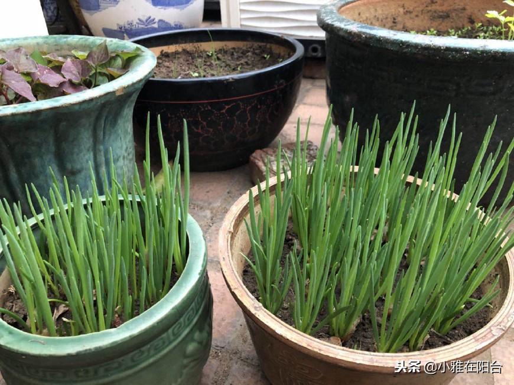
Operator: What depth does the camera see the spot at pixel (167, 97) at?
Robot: 1.39 m
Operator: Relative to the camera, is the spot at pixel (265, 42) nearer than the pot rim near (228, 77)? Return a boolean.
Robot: False
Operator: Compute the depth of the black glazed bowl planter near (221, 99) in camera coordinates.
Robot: 1.39 m
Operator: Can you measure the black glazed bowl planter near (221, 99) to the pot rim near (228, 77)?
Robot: 0.05 m
